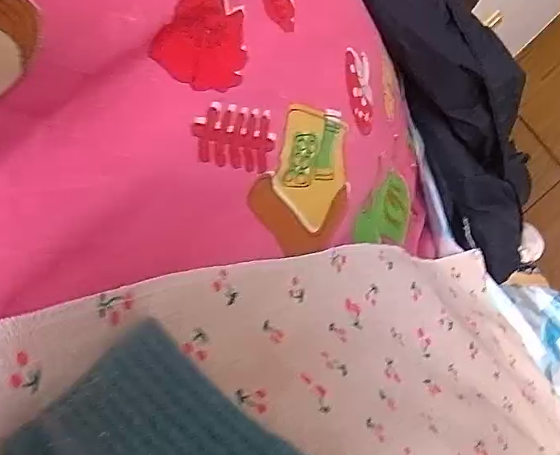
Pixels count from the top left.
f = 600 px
Query: Tell me how far it is between the surface at [189, 378] and the pink cartoon-print pillow at [11, 139]. Give it in inches.
Result: 3.6 inches.
Query: Give the depth of the surface at [189, 378] relative to the camera. Give it in inches.
Result: 7.2 inches.
Query: Need depth of the surface at [177, 174] from the camera. Give it in inches.
Result: 8.2 inches.
Query: From the camera, how far is the surface at [401, 354], in inches?
Result: 12.6 inches.
Query: I'm trying to tell which is farther from the camera, the pink cartoon-print pillow at [11, 139] or the surface at [375, 283].
Result: The surface at [375, 283].
